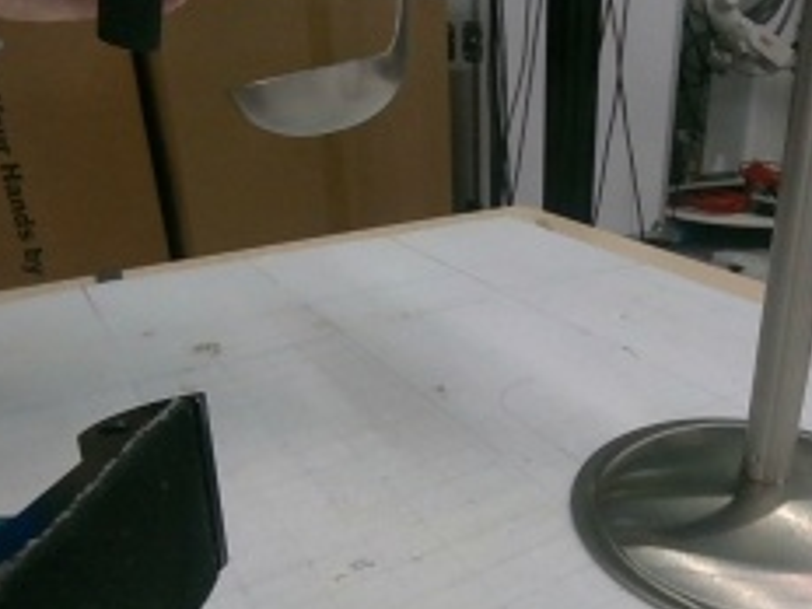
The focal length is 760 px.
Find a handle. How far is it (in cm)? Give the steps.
Pixel: (131, 8)
Opposite edges: (100, 10), (160, 14)
Size in the image = sqrt((160 - 100)**2 + (14 - 10)**2) = 60 px
Real size ~ 2.2 cm
Depth = focal length * real size / size in the image = 760 * 2.2 / 60 = 27.9 cm
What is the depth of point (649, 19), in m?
2.069
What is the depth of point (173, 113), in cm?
151.6
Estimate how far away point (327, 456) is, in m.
0.346
